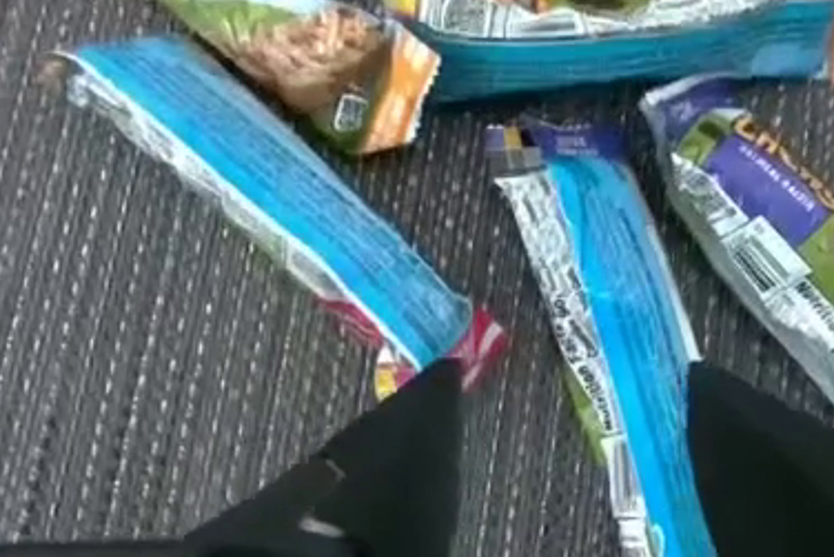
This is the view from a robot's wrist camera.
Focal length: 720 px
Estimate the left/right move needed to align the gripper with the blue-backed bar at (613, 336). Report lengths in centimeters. 1.4 cm right
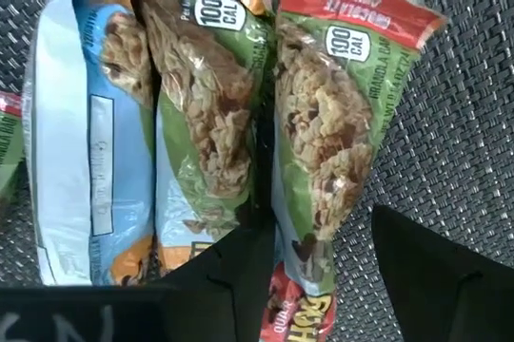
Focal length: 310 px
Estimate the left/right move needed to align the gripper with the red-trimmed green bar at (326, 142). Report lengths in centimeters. 0.4 cm left
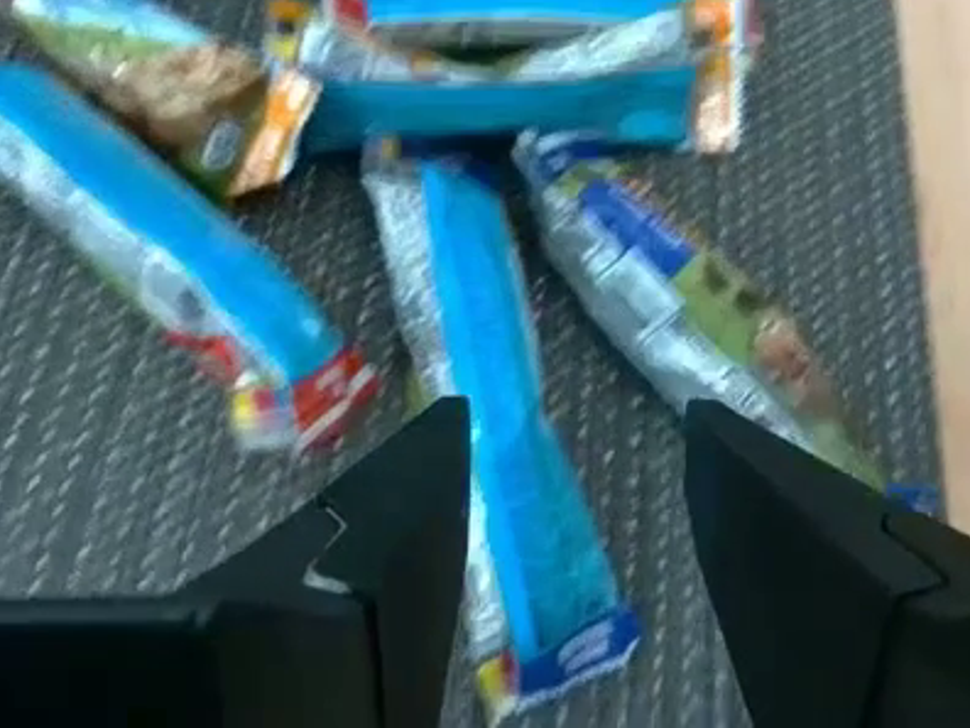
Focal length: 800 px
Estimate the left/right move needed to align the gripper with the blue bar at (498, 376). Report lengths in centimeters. 1.2 cm left
